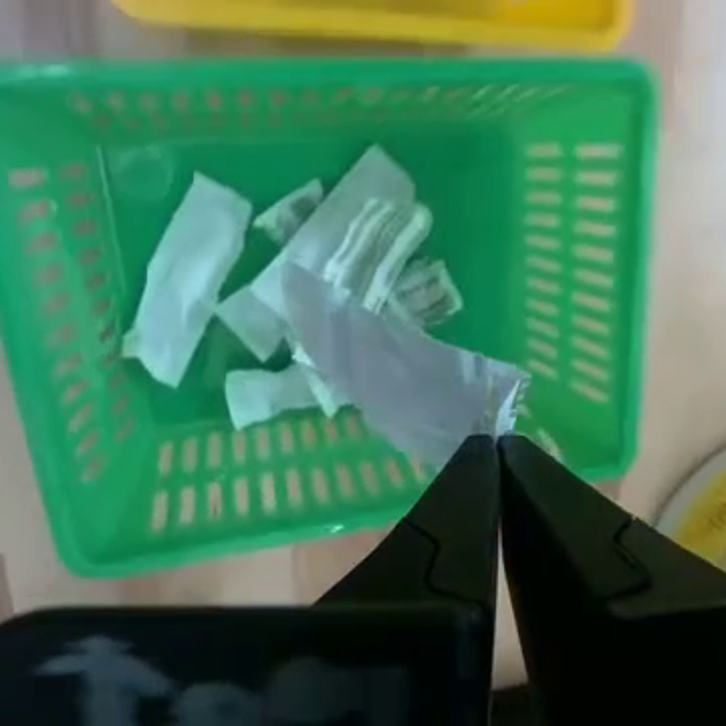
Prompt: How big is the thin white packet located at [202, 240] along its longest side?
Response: About 5.6 centimetres

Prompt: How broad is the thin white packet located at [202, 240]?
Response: About 2.0 centimetres

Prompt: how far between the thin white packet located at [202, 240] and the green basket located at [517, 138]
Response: About 10.0 centimetres

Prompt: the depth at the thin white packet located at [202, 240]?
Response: About 18.7 centimetres

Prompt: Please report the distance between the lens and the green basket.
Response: About 20.6 centimetres

